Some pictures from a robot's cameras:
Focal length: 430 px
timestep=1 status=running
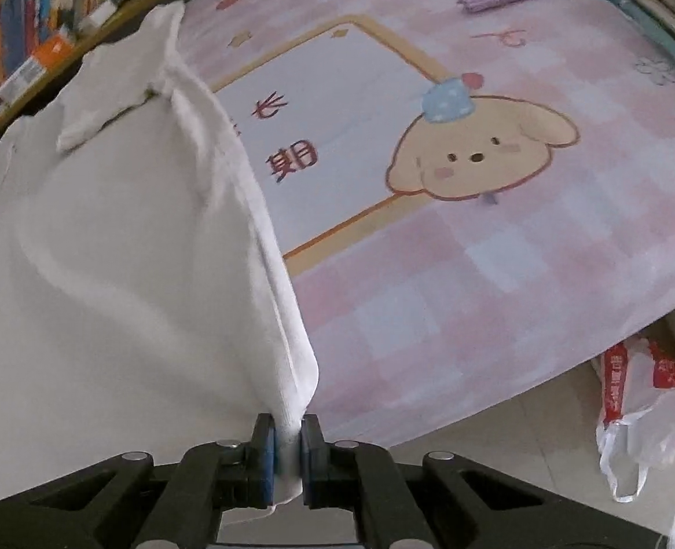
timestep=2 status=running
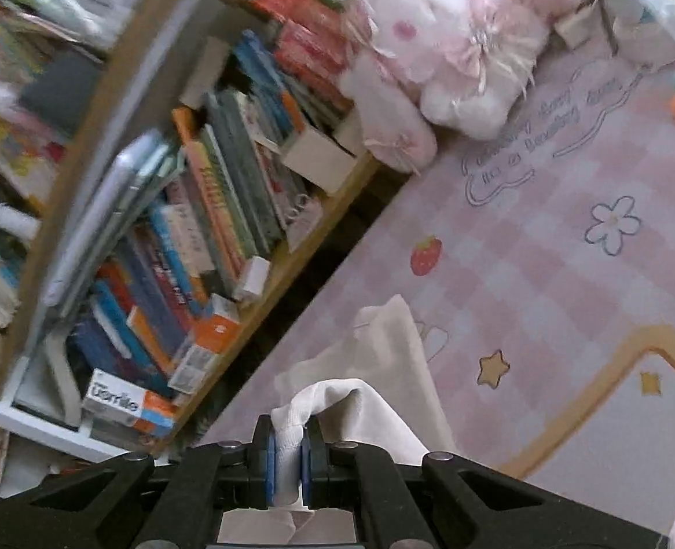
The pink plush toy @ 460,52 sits 33 cm from the camera.
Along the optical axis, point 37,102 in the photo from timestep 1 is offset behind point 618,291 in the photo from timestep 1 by 41 cm.
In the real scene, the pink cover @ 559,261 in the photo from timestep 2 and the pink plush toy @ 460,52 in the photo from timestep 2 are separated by 19 cm, point to point.
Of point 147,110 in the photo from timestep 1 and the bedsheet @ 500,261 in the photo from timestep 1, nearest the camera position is the bedsheet @ 500,261 in the photo from timestep 1.
